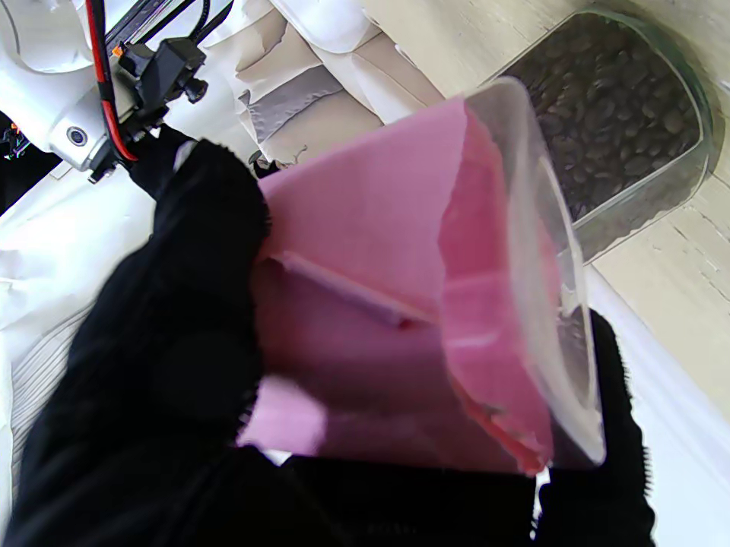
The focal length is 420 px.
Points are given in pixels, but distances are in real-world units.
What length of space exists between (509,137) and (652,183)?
6.11 inches

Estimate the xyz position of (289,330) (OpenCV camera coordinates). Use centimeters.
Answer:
(-1.4, 1.1, 7.8)

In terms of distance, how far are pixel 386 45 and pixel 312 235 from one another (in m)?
0.844

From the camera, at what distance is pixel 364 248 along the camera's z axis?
76mm

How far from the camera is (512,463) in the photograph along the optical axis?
7.7 centimetres

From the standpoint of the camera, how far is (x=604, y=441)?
9.6 cm

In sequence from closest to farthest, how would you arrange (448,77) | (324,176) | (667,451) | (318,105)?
(324,176) < (667,451) < (448,77) < (318,105)

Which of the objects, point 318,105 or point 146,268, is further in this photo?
point 318,105

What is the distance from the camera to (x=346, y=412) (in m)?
0.080

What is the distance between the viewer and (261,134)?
0.840 meters

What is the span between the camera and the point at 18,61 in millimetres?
233

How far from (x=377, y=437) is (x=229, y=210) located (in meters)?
0.051

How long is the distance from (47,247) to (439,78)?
3.454 feet

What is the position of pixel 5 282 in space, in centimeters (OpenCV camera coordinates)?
(-95.7, 2.6, 112.1)

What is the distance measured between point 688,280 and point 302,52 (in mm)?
895

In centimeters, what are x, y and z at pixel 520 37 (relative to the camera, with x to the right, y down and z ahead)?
(11.9, -18.0, 31.6)

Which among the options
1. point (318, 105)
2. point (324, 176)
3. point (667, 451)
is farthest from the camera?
point (318, 105)

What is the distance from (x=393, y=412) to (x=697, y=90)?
0.203 meters

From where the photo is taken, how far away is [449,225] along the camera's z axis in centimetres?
7.0

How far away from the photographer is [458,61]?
50.5 centimetres

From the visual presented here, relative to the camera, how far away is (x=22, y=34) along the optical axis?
229 mm

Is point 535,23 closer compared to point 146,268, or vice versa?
point 146,268

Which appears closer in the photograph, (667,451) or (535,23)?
(535,23)
